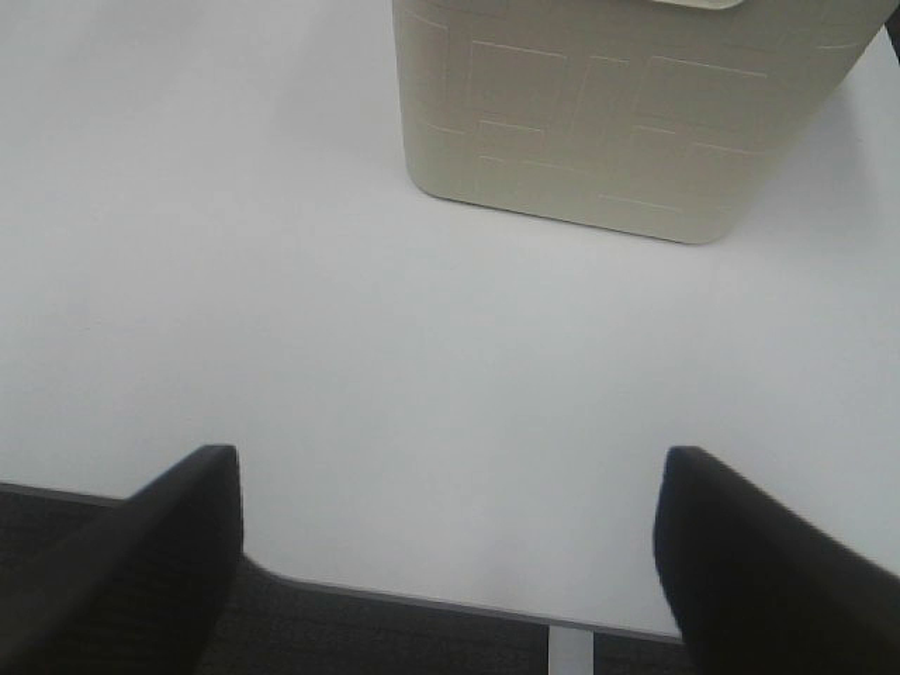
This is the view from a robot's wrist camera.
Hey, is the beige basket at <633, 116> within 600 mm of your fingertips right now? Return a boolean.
true
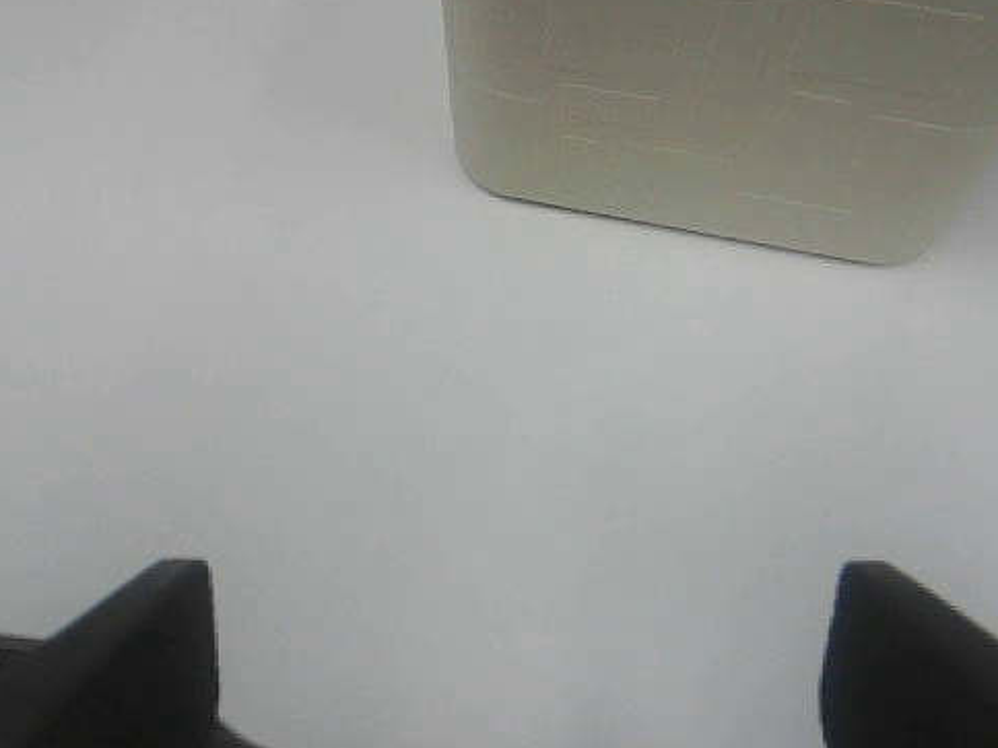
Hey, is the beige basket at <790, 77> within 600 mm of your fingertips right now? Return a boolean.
true
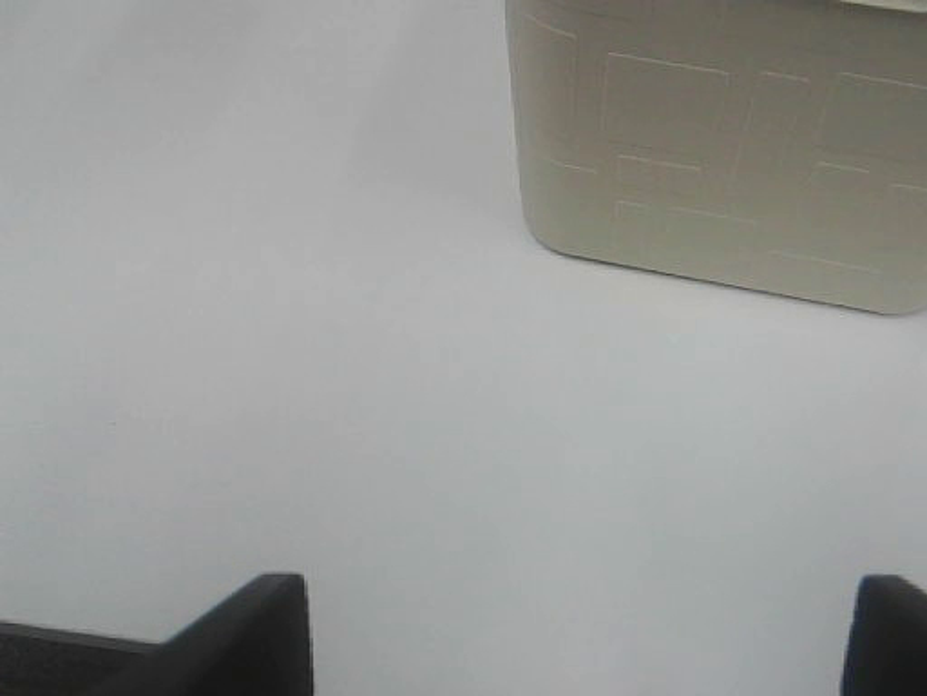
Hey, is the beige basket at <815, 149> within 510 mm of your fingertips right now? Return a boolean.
true
